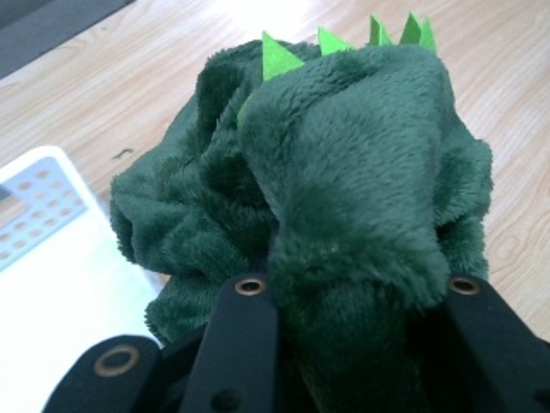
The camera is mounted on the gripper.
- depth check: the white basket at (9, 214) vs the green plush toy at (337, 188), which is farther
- the white basket
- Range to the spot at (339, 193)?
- 6.7 cm
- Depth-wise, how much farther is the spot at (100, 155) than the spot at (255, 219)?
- 25.3 cm
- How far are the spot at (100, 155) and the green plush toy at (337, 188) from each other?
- 33.9 cm
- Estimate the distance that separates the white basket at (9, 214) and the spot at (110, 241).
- 7.7 cm
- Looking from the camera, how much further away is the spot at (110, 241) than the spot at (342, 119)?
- 24.9 cm
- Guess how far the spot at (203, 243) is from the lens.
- 10.0 cm
